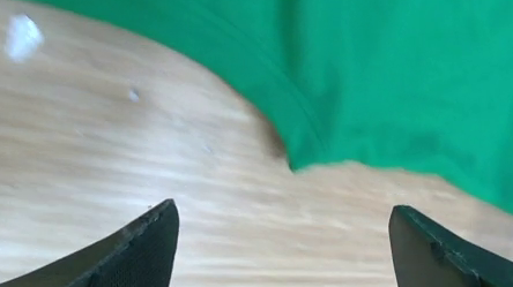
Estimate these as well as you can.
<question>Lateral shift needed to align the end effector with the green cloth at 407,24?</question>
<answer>Right: 75 mm</answer>
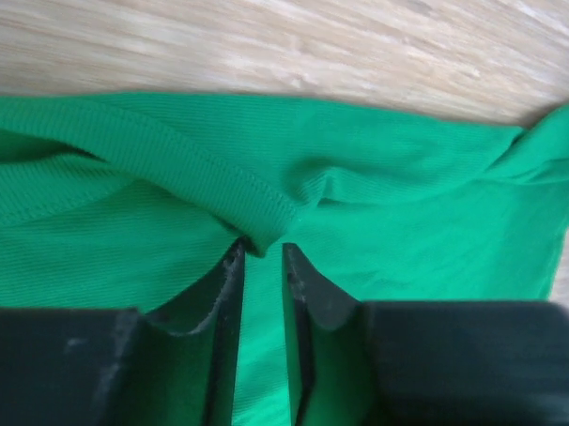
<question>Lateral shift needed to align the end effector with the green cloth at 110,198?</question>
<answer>Left: 59 mm</answer>
